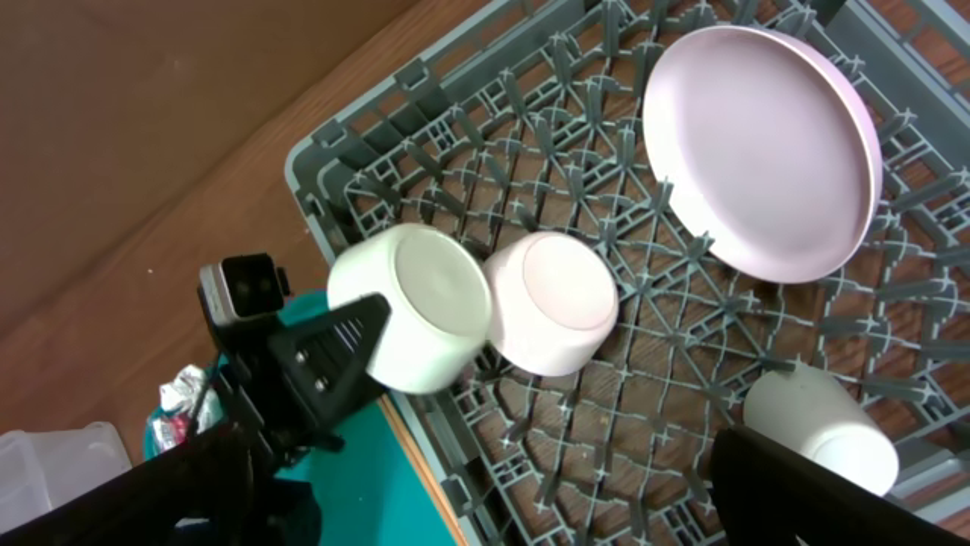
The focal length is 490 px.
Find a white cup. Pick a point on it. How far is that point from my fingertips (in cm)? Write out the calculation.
Where the fingertips would meet: pixel (479, 451), depth: about 9.5 cm
White cup: pixel (409, 264), depth: about 31.5 cm
Ahead = object depth - fingertip depth = 31.5 - 9.5 = 22.0 cm
Right of the fingertips: about -4.5 cm
Down from the fingertips: about -3.9 cm
Distance = sqrt(ahead^2 + right^2 + down^2) = sqrt(22.0^2 + (-4.5)^2 + (-3.9)^2) = 22.8 cm
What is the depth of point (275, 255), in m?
0.575
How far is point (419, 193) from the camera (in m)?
0.522
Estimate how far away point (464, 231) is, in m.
0.505
